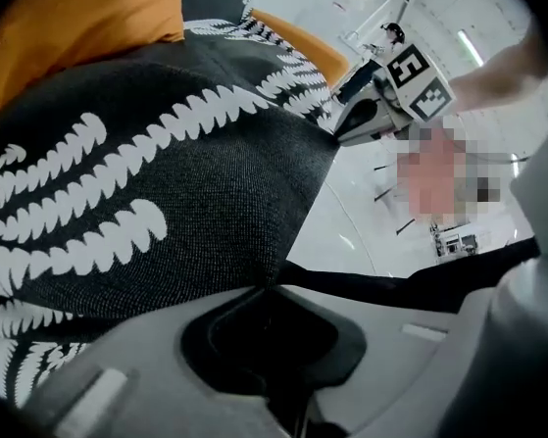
Say how far the surface at [320, 199] is from the surface at [393, 128]. [mm] Just the number.
689

Say how far the surface at [365, 161] is from the surface at [314, 245]. [mm] Just the number.
1259

Say how far the surface at [368, 180] is from the surface at [313, 238]. [mm] Just the number.
990

From the camera, how far is the surface at [371, 175], in mm? Just the number.
1335

Give me the range from the camera to the surface at [368, 180]. [mm] Just the number.
1262

Quick one: depth of the surface at [314, 245], in mm? Just the number.
726

How much farther from the viewer is the surface at [313, 238] than the surface at [393, 128], in mm? Just the number.
579

